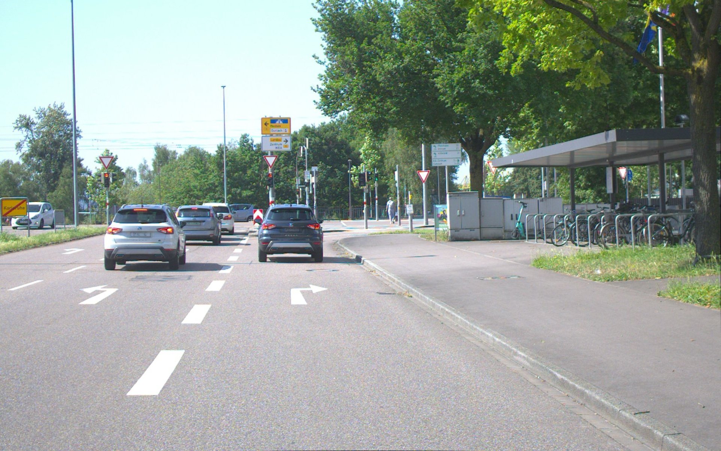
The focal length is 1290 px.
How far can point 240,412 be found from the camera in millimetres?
9674

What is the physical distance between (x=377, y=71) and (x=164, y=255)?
17.1 metres

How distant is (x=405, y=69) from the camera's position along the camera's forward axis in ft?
140

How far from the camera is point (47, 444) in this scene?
823 centimetres

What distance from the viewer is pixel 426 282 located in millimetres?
23676

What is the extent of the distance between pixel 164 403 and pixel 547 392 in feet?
10.4

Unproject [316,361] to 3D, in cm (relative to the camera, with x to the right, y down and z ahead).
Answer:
(-41, 138, 1275)

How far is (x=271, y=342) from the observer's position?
1442 cm

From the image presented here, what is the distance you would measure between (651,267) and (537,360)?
41.1 feet

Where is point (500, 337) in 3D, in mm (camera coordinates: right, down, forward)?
(1565, 1272, 14120)

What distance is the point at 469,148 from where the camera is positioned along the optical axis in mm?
43596

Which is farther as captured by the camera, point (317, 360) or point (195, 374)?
point (317, 360)

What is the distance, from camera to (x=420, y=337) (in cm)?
1508

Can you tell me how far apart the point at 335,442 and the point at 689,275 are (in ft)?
44.6

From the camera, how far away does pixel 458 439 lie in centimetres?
850

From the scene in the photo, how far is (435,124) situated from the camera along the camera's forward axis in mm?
47346

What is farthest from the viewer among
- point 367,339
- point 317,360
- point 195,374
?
point 367,339

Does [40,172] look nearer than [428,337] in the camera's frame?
No

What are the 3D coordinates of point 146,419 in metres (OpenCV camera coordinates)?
(-1.52, 1.42, 9.22)

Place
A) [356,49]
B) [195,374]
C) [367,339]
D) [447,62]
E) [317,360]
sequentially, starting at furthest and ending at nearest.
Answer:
1. [447,62]
2. [356,49]
3. [367,339]
4. [317,360]
5. [195,374]

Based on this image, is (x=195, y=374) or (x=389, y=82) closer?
(x=195, y=374)

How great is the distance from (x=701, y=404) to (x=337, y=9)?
36.9 meters

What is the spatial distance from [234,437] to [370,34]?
37004mm
